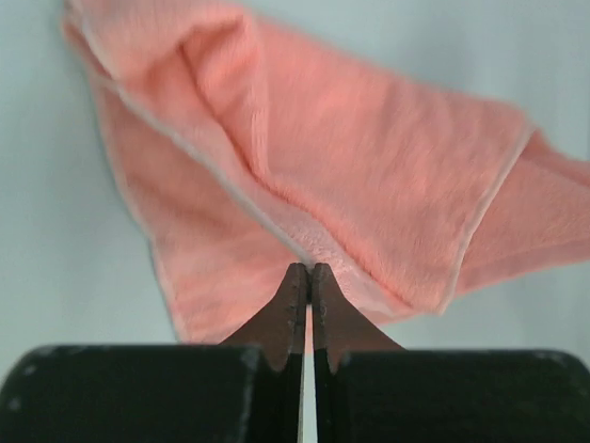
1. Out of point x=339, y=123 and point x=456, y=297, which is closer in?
Point x=339, y=123 is closer.
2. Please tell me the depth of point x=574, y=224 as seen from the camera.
It's about 312 mm away.
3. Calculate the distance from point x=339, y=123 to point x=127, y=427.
Somewhere around 298 mm.
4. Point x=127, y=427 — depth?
Around 29 mm.
